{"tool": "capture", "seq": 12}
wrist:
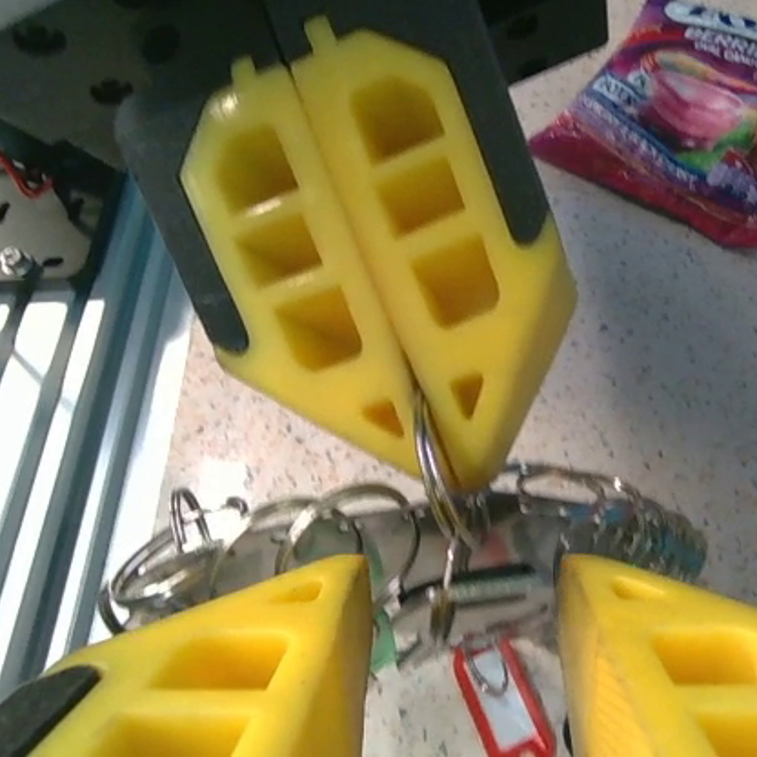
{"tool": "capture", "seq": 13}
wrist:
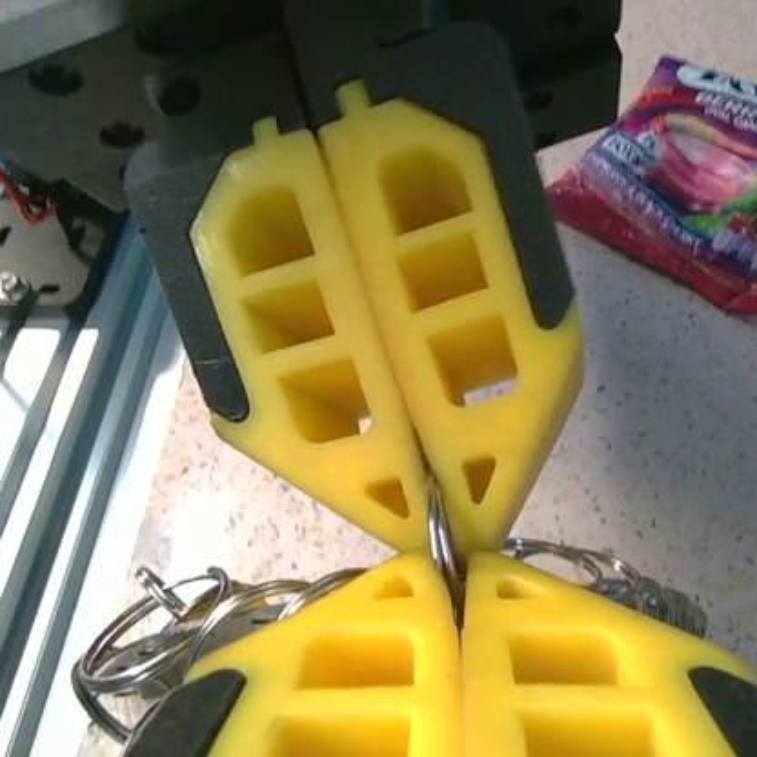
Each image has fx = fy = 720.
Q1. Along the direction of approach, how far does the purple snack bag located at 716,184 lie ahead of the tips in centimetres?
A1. 28.1 cm

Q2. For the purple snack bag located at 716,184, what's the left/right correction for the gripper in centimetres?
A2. right by 12.8 cm

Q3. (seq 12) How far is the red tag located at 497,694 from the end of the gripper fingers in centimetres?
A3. 17.7 cm

